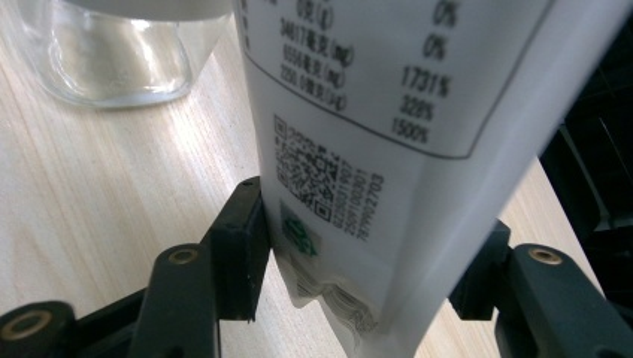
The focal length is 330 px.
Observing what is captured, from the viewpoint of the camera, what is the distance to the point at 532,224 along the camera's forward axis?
1.211ft

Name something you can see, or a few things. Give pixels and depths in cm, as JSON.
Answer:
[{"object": "pouch", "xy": [359, 112], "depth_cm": 4.6}, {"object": "jar", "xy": [112, 51], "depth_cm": 16.3}]

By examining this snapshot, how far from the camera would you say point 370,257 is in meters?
0.063

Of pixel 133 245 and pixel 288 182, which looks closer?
pixel 288 182

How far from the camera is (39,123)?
0.137 metres

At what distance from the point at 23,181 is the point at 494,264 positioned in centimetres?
16.8

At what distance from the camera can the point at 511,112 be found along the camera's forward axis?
0.039 m

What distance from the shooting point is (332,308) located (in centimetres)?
8.3

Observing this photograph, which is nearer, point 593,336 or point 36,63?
point 593,336

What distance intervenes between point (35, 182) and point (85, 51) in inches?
2.69

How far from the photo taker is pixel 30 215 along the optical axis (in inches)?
4.99

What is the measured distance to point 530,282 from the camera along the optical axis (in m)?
0.060

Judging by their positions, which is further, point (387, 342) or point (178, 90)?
point (178, 90)

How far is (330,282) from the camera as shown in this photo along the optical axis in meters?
0.076

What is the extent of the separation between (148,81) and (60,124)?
0.046 metres

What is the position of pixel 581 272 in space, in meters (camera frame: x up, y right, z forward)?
(-0.018, 0.052, 0.063)

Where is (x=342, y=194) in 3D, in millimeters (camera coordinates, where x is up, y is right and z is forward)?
(-3, 5, 57)
